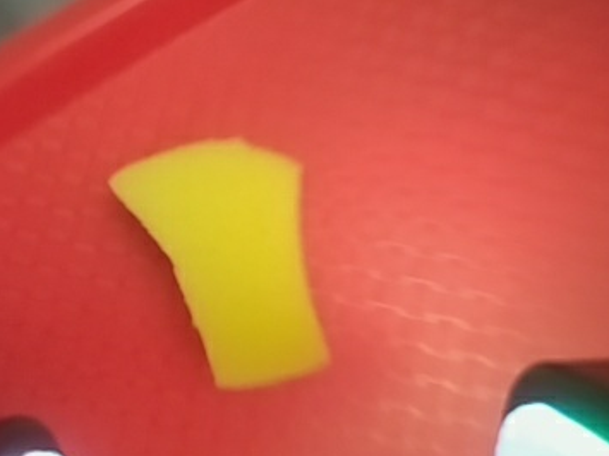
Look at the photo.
<question>Calculate the distance from the spot at pixel (168,177) to the spot at pixel (357,362).
A) 69 millimeters
B) 41 millimeters</question>
<answer>A) 69 millimeters</answer>
<question>What depth does the camera see the spot at pixel (199,405) at?
A) 145 millimeters
B) 71 millimeters</question>
<answer>A) 145 millimeters</answer>
<question>how far is the spot at pixel (158,114) from the spot at pixel (386,292) in real life
A) 80 millimeters
B) 139 millimeters</question>
<answer>A) 80 millimeters</answer>
<question>Need depth of the spot at pixel (386,292) from the camera.
A) 87 millimeters
B) 153 millimeters
C) 49 millimeters
D) 269 millimeters</question>
<answer>B) 153 millimeters</answer>
<question>Calculate the distance from the spot at pixel (241,247) to the spot at pixel (199,405).
A) 50 millimeters
B) 80 millimeters</question>
<answer>A) 50 millimeters</answer>
<question>between the spot at pixel (108,165) and the spot at pixel (168,177) which is further from camera
A) the spot at pixel (108,165)
B) the spot at pixel (168,177)</question>
<answer>A) the spot at pixel (108,165)</answer>
<question>Does the spot at pixel (357,362) appear deeper in the image than the spot at pixel (241,247)?
A) Yes
B) No</question>
<answer>A) Yes</answer>
<question>Depth of the spot at pixel (158,114) from the viewer?
A) 245 millimeters
B) 581 millimeters
C) 159 millimeters
D) 377 millimeters</question>
<answer>C) 159 millimeters</answer>
